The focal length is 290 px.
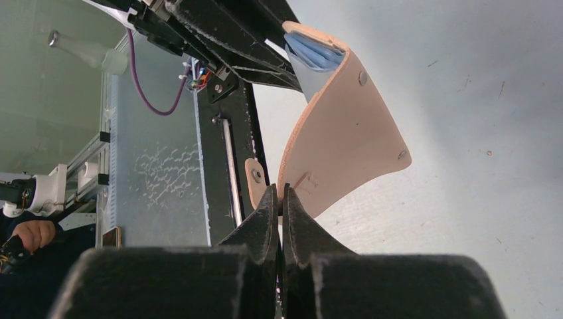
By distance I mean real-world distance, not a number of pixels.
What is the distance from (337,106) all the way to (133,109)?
70.3 cm

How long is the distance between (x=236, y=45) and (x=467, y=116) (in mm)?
217

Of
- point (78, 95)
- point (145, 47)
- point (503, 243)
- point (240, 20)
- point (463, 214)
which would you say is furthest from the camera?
point (78, 95)

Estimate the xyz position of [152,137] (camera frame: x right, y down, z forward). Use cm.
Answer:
(-28.9, -4.9, 62.7)

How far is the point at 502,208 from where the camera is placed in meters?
0.236

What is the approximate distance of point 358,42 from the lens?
34.8 centimetres

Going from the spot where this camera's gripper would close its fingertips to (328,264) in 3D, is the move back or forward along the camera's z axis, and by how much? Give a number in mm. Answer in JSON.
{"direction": "back", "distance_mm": 117}

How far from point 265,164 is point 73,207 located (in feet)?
2.439

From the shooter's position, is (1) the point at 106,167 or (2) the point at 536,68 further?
(1) the point at 106,167

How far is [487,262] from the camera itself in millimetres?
236

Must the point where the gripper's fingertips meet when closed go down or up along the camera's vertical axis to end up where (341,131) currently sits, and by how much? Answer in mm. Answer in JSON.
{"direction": "up", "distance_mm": 32}

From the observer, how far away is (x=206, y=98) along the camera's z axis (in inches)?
20.52

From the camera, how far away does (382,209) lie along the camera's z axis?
11.69 inches

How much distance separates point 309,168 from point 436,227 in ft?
0.581

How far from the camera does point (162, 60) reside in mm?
662

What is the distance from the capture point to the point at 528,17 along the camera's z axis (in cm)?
24.6

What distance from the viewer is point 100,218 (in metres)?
0.727

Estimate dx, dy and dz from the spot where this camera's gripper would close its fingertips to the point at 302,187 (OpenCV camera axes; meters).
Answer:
(0.012, -0.002, 0.006)

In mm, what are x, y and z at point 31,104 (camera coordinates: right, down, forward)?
(-1198, -260, 1344)

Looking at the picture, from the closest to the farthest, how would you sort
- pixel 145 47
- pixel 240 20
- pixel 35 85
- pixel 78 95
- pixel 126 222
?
pixel 240 20 → pixel 126 222 → pixel 145 47 → pixel 35 85 → pixel 78 95

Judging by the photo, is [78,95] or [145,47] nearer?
[145,47]

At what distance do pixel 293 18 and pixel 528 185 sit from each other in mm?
226

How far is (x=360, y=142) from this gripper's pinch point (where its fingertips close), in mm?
61

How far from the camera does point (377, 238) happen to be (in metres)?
0.295

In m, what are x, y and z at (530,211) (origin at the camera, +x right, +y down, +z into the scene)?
(0.195, 0.041, 0.224)

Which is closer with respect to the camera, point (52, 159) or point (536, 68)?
point (536, 68)

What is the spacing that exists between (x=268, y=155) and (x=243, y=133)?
6.6 centimetres
